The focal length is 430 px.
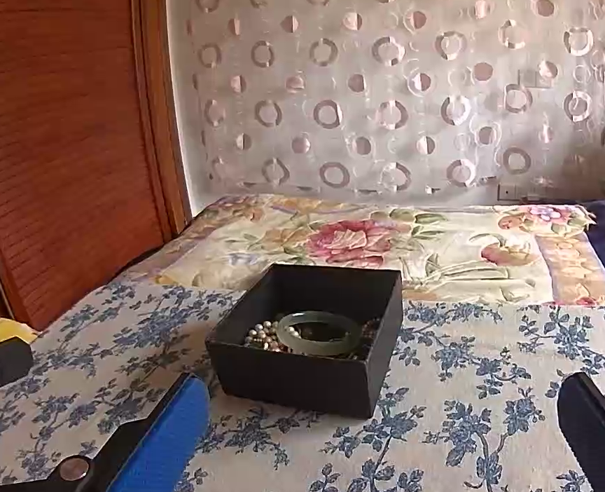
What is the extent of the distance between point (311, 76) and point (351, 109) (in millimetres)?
269

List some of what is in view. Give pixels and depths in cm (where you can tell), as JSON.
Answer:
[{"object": "green bangle", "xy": [316, 331]}, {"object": "yellow toy", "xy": [1, 329]}, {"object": "beads", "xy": [264, 336], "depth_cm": 35.5}]

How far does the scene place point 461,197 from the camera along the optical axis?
210.5cm

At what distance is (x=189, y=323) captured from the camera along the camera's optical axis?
0.452 metres

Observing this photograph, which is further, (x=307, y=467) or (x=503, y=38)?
(x=503, y=38)

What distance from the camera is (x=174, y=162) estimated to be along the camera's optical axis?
242.0 cm

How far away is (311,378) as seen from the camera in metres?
0.293

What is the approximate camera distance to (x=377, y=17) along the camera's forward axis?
1867 mm

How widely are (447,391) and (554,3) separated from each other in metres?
2.062

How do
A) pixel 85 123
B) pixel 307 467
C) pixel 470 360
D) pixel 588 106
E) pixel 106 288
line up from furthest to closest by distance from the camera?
1. pixel 588 106
2. pixel 85 123
3. pixel 106 288
4. pixel 470 360
5. pixel 307 467

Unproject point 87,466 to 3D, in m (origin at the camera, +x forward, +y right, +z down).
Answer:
(0.072, -0.046, 0.043)

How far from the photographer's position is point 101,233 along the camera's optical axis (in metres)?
1.202

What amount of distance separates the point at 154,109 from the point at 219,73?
0.936 m

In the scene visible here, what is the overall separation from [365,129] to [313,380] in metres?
1.967

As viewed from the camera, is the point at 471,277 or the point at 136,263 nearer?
the point at 471,277

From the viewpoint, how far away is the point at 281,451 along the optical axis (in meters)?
0.279

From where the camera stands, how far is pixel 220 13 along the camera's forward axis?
6.809 feet

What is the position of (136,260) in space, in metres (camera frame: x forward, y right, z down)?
(1.327, -0.542, 0.043)
